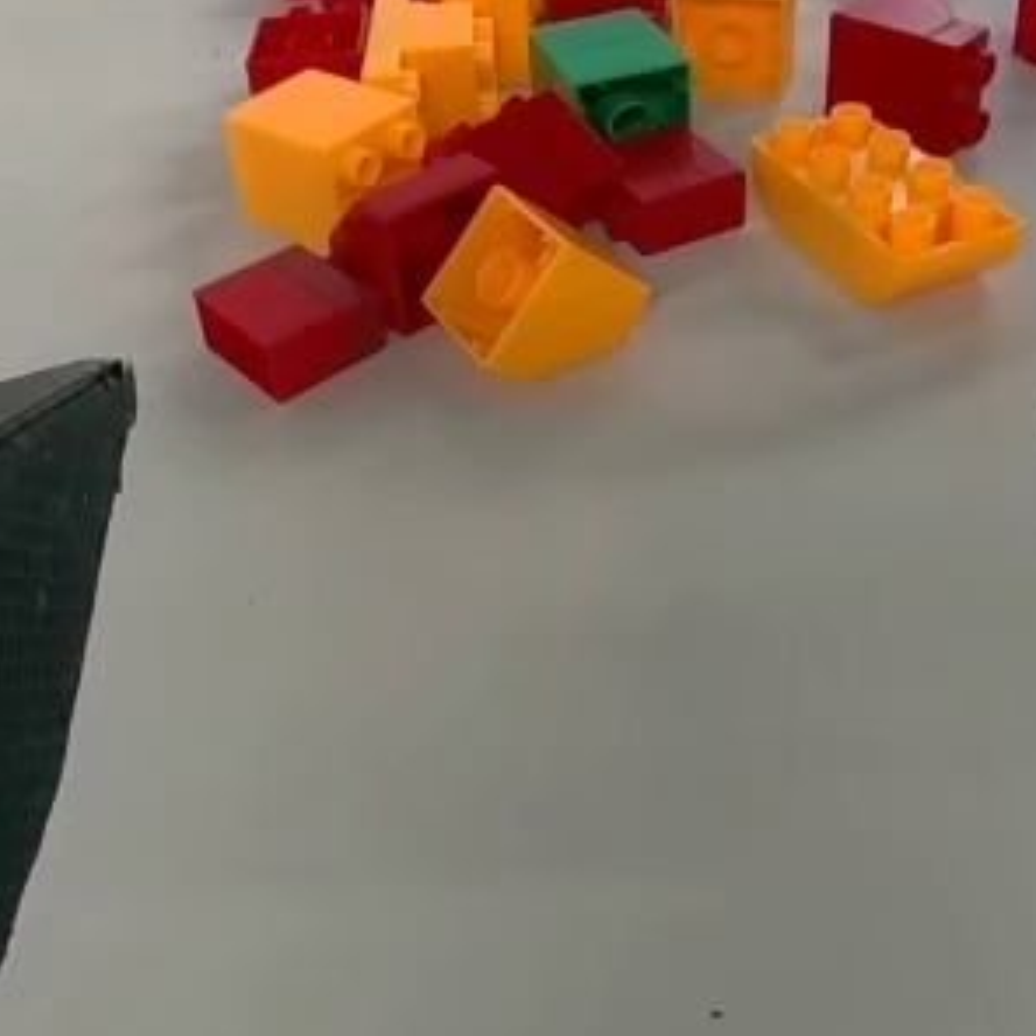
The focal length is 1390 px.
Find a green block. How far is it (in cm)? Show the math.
Pixel: (614, 64)
Edges: (553, 88), (687, 63)
Span in pixels = √((687 - 553)² + (88 - 63)²) = 136 px
Actual span ≈ 3.2 cm
Distance from the camera = focal length × actual span / span in pixels = 1390 × 3.2 / 136 = 32.7 cm
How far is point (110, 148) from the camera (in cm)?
40.3
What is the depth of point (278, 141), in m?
0.314
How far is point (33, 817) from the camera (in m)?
0.081
